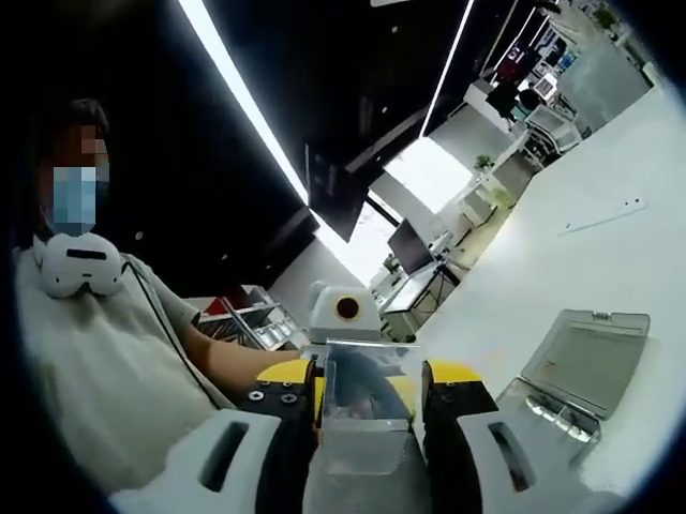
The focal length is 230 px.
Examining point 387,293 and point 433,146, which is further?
point 433,146

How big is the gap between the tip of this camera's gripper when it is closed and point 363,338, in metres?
0.11

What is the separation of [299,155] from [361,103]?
4.220 ft

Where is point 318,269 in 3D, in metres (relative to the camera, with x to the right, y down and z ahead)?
(-0.857, 0.177, 4.504)

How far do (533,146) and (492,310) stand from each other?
4.23 meters

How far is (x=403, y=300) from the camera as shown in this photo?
1.00m

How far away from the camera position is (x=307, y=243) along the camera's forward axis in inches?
180.67

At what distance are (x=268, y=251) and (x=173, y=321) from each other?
4.05 m

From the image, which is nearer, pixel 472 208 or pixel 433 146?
pixel 472 208

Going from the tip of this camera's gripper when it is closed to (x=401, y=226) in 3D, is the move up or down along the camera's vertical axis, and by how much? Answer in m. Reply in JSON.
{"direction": "up", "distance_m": 0.211}

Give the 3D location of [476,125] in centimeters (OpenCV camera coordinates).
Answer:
(299.1, -351.5, 456.9)

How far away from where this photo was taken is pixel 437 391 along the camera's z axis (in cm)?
7.6

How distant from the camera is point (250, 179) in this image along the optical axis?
2.56 meters

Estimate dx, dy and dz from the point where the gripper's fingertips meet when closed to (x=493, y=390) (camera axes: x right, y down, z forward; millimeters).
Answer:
(209, 162, 156)

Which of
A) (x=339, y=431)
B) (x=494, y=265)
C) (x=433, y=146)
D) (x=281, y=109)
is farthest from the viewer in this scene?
(x=433, y=146)

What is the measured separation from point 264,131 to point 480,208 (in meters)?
4.22

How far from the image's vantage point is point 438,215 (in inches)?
183.38

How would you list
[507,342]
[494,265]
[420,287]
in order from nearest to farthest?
[507,342] → [494,265] → [420,287]

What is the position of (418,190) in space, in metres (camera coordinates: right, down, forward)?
(1.264, -1.564, 4.739)

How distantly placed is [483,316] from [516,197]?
12.459 feet

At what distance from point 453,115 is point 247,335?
6359 mm

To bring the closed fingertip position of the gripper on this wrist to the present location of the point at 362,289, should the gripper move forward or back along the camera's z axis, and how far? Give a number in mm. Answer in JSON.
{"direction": "forward", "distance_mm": 109}

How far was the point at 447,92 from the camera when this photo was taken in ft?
12.87

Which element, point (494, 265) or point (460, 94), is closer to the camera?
point (494, 265)

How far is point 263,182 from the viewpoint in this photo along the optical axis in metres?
2.79

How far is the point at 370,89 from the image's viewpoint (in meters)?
2.73

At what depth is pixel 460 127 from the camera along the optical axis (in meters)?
4.64
